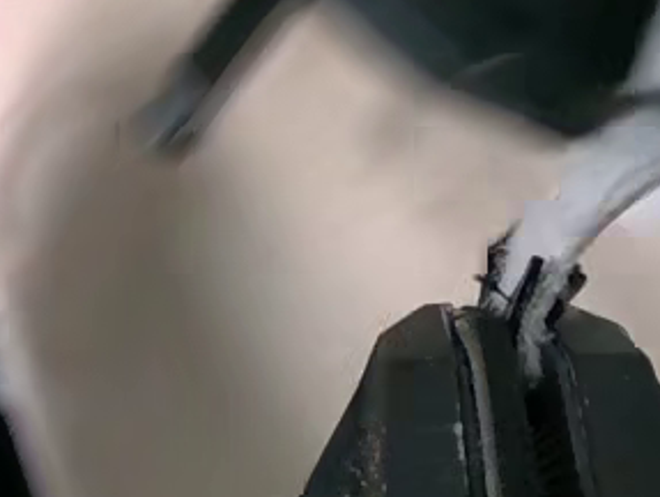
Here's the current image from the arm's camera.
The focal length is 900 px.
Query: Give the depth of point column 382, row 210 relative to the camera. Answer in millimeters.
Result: roughly 187 millimeters
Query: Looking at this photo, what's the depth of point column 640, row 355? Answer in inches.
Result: roughly 2.9 inches
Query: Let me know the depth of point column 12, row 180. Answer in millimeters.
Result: roughly 339 millimeters
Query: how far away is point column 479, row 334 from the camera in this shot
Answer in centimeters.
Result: roughly 7.7 centimeters
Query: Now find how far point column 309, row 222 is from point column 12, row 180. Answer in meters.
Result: roughly 0.176 meters
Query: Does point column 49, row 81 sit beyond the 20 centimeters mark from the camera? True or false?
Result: true
